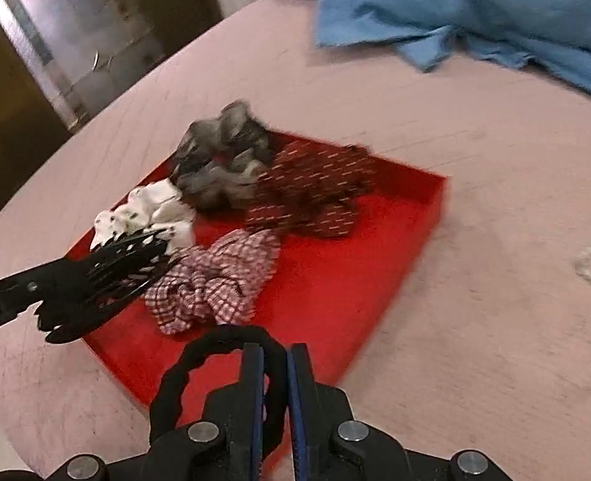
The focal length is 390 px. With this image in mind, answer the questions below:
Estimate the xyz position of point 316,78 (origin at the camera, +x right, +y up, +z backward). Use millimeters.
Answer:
(29, 203, -457)

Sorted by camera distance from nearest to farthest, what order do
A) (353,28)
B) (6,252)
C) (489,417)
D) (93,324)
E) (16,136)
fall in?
(489,417) < (93,324) < (6,252) < (353,28) < (16,136)

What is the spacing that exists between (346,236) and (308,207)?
3.5 cm

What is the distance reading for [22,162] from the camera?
760 mm

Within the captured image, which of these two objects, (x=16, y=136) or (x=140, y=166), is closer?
(x=140, y=166)

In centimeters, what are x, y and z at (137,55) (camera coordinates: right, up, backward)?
(-42.2, 51.1, -91.3)

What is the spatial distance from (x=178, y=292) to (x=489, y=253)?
0.21m

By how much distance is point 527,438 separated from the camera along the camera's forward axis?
0.558ft

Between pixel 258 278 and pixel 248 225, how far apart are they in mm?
47

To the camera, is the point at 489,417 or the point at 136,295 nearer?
the point at 489,417

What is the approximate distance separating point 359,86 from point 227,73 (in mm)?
210

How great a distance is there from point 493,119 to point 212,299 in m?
0.32

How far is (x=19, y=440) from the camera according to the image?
229mm

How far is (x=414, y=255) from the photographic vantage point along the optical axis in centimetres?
24.6

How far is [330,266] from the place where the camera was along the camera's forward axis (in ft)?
0.88

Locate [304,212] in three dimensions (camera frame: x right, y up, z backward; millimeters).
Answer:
(7, 20, -277)

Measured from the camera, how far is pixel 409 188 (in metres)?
0.28

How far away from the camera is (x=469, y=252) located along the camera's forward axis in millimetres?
257

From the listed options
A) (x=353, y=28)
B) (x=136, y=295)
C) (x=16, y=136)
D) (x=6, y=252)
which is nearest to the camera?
(x=136, y=295)

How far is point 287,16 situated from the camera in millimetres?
606

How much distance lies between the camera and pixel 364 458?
71 mm

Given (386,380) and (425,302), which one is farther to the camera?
(425,302)

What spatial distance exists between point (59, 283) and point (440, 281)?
23.9 cm
